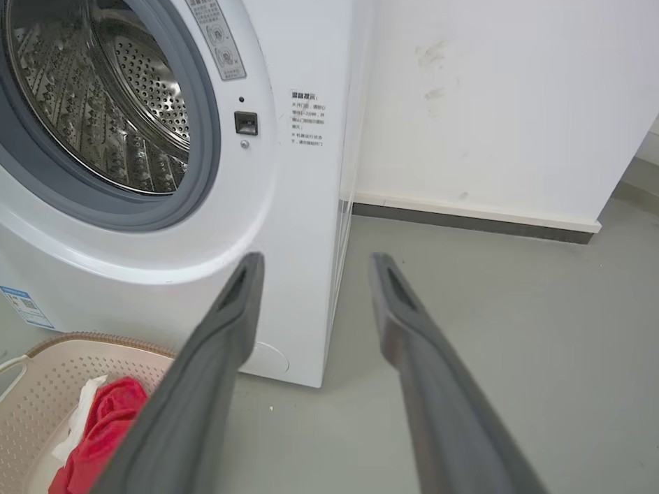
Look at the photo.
Question: What's the depth of pixel 295,123 in this frame?
Answer: 31.4 centimetres

Question: What's the depth of pixel 526,64 in this frame?
Answer: 78.3 centimetres

Question: What's the depth of pixel 84,196 in this frame?
Answer: 47.3 centimetres

Question: What's the depth of pixel 259,163 in this frame?
Answer: 36.6 centimetres

Question: What's the depth of pixel 523,112 in this frame?
Answer: 84.5 centimetres

Question: What's the depth of pixel 27,473 in this frame?
Answer: 48.1 centimetres

Question: need distance pixel 84,196 to pixel 616,454
Answer: 95.2 centimetres

